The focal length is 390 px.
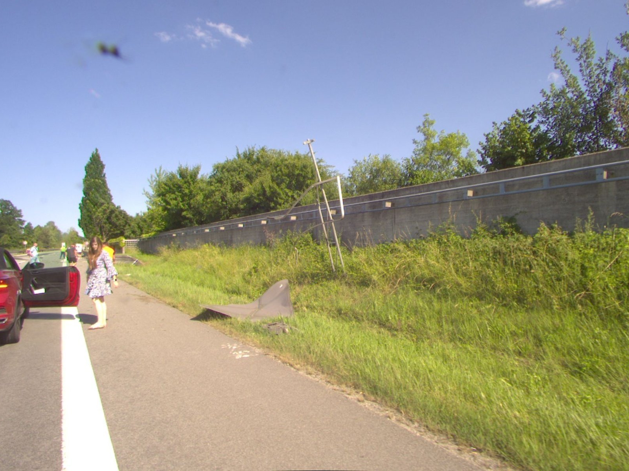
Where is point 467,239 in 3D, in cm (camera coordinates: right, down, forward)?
(342, 8, 862)

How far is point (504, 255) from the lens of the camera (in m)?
7.05

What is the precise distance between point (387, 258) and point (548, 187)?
12.5ft

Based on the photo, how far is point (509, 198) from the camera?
7.83 meters

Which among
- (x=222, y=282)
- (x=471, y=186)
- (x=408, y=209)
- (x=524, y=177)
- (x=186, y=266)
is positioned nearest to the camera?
(x=524, y=177)

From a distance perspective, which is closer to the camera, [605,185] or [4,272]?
[4,272]

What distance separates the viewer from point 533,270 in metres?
6.31

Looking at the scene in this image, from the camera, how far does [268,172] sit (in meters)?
19.6

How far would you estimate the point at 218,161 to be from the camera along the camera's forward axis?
23291 millimetres

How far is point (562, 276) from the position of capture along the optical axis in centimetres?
593

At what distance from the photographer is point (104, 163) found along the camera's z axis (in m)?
58.1

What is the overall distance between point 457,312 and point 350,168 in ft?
23.8

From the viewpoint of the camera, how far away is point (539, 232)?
732cm

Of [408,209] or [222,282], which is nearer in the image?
[408,209]

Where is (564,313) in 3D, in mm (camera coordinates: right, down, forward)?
(3634, 1088, 5558)

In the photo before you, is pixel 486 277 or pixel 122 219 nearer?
pixel 486 277

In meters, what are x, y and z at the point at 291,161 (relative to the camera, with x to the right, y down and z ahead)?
(-1.08, -3.35, 18.31)

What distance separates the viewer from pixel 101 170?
57.4 m

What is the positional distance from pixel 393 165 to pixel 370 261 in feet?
12.2

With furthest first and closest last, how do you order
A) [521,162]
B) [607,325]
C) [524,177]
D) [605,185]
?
[521,162] → [524,177] → [605,185] → [607,325]

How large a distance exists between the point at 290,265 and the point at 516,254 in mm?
6989

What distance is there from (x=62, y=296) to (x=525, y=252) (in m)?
8.75

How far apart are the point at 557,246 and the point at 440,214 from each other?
3219 mm
